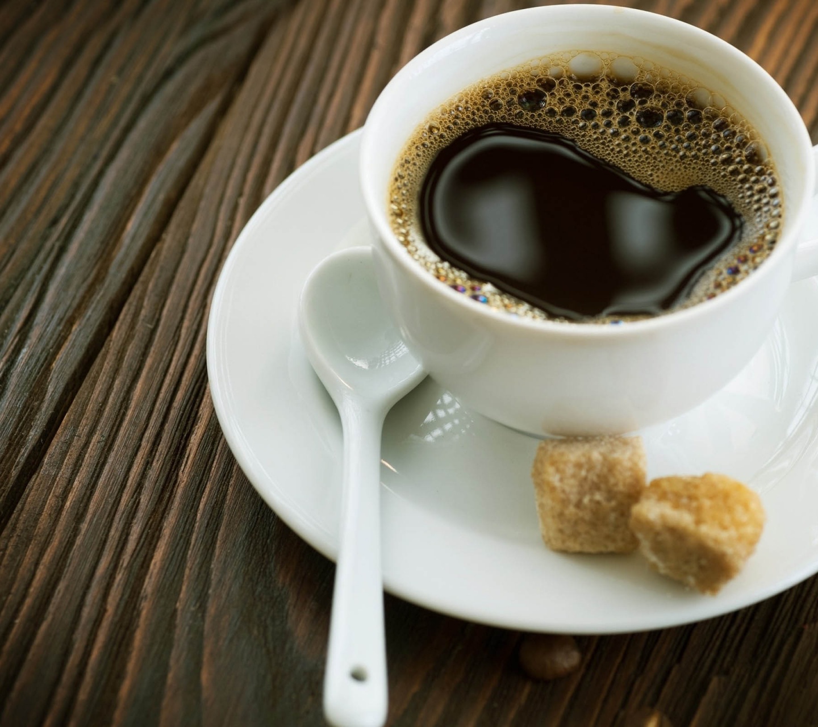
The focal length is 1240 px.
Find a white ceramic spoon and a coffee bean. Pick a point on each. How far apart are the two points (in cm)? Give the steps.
White ceramic spoon: pixel (362, 408), depth ≈ 28.2 cm
Coffee bean: pixel (549, 656), depth ≈ 26.3 cm
Gap in the image plane ≈ 6.6 cm
Depth gap = 28.2 - 26.3 = 1.9 cm
Total distance = sqrt(gap in the image plane^2 + depth gap^2) = sqrt(6.6^2 + 1.9^2) = 6.9 cm
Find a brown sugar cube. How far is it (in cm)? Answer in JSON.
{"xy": [698, 528], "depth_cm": 24.6}
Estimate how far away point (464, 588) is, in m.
0.25
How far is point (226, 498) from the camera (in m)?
0.29
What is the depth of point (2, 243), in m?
0.36
